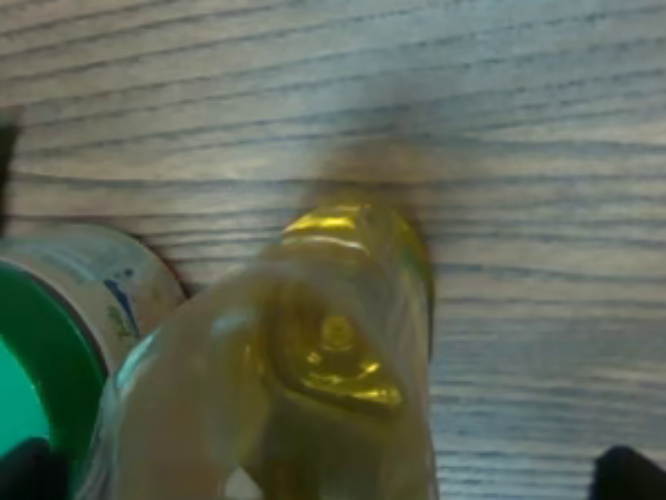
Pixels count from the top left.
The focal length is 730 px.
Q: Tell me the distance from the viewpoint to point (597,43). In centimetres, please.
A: I'd estimate 18.9 centimetres.
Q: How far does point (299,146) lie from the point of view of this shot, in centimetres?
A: Depth: 20.4 centimetres.
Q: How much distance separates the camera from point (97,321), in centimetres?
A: I'd estimate 15.9 centimetres.
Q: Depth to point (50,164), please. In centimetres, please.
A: Approximately 21.4 centimetres.
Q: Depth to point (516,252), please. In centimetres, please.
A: 20.1 centimetres.
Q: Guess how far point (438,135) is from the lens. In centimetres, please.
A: About 19.8 centimetres.
